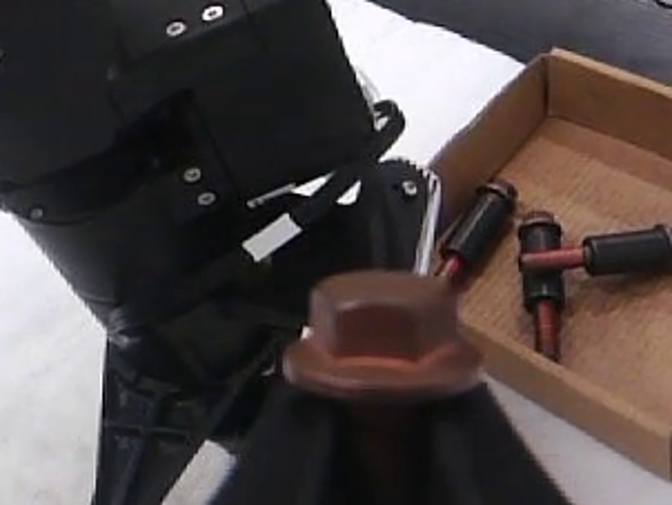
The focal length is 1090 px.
- point (655,161) farther than the bolt at (381,334) by: 40.3 cm
- the cardboard box at (626,147) camera distance: 52.0 cm
- point (116,461) vs point (43,379) nearer camera: Point (116,461)
- estimated 3D distance, the bolt at (381,334) to point (96,372): 41.5 cm
- lens-to-point (626,279) distance: 47.7 cm
- distance from camera to point (96,372): 50.6 cm
